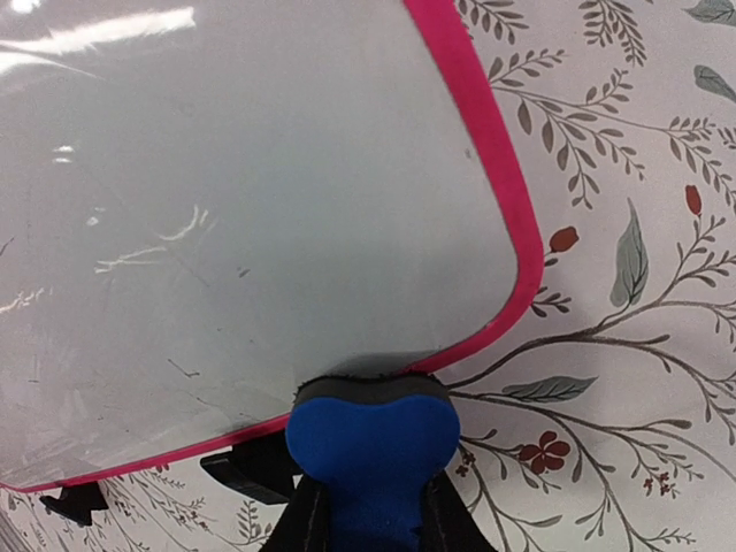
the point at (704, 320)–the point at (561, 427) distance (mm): 60
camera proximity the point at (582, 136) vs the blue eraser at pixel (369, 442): blue eraser at pixel (369, 442)
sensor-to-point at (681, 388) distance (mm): 97
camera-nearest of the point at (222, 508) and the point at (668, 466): point at (668, 466)
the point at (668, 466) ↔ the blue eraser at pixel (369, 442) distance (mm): 109
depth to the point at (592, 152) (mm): 105
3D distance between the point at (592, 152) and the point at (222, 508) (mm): 196
